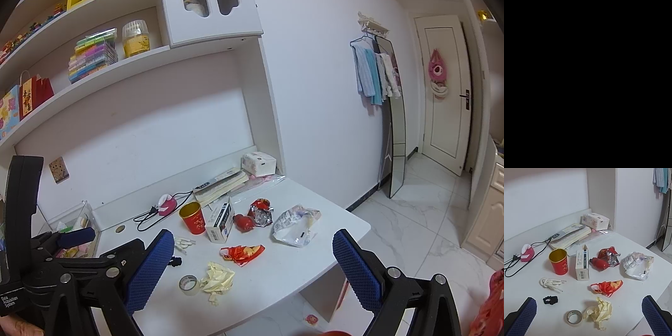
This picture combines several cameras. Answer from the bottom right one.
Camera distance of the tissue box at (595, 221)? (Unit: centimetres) 62.2 cm
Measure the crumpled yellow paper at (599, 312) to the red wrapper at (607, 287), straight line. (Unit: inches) 4.3 in
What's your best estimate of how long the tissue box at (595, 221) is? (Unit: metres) 0.155 m
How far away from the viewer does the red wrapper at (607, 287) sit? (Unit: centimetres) 39.7 cm
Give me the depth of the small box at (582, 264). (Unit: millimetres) 426 mm
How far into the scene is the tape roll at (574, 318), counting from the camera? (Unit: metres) 0.350 m
